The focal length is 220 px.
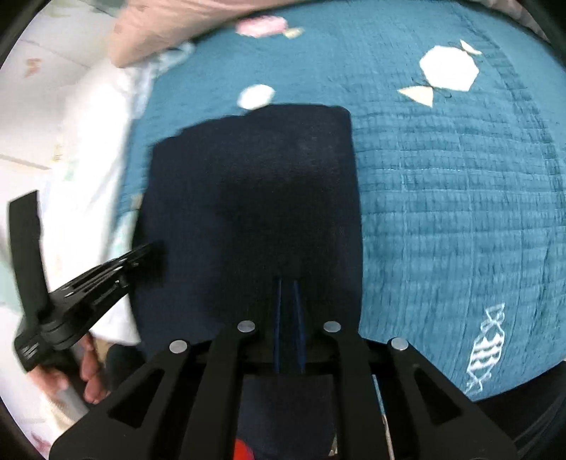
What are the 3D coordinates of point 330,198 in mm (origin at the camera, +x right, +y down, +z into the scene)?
(37, -26, 162)

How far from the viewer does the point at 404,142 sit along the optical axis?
0.17 metres

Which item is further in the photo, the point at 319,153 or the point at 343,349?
the point at 319,153

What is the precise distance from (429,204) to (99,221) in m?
0.48

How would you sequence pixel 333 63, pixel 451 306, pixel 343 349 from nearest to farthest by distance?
pixel 343 349 → pixel 451 306 → pixel 333 63

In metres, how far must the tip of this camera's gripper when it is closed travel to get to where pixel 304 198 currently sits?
0.07

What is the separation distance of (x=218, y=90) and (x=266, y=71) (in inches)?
2.86

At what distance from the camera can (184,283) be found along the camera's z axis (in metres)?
0.20

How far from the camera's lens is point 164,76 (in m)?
0.30

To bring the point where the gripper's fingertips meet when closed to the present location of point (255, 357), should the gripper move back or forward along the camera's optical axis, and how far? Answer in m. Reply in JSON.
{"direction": "back", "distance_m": 0.064}

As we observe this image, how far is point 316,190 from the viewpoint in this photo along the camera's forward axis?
0.543 feet

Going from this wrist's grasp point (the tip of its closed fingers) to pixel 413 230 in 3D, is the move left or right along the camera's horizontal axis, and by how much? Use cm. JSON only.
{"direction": "right", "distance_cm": 11.4}

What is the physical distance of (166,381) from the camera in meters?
0.05

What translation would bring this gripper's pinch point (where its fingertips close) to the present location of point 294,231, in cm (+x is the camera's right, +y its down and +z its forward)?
(0.8, -3.7, 3.7)

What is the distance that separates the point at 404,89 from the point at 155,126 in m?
0.37

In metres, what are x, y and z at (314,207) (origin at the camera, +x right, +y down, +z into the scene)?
(0.024, -0.019, 0.164)

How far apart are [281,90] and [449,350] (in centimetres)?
33.5

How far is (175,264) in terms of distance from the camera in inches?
7.90

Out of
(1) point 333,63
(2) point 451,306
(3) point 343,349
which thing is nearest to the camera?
(3) point 343,349

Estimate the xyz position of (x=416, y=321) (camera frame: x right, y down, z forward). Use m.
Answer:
(0.124, 0.083, 0.160)

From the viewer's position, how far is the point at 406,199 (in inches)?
6.61

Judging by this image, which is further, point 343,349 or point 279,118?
point 279,118

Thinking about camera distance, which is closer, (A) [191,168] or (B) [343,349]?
(B) [343,349]

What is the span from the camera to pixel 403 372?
0.167ft

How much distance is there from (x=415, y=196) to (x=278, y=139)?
5.20 inches

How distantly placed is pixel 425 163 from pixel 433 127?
1.64 inches

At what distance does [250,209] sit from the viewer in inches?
7.01
